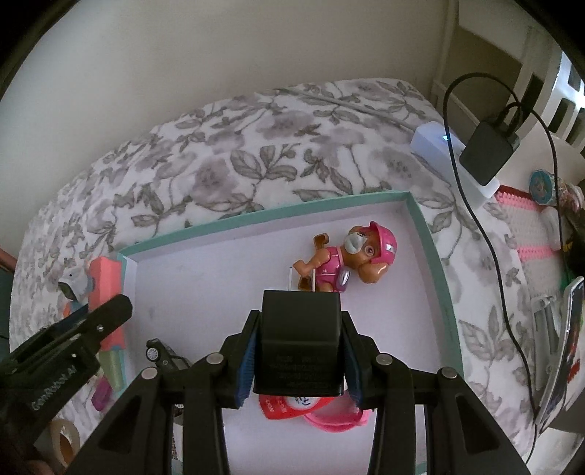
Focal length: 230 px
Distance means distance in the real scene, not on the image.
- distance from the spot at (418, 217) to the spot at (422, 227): 1.0 cm
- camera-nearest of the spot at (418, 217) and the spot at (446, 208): the spot at (418, 217)
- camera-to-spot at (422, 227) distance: 16.2 cm
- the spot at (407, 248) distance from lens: 18.1 cm
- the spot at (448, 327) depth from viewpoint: 13.6 cm
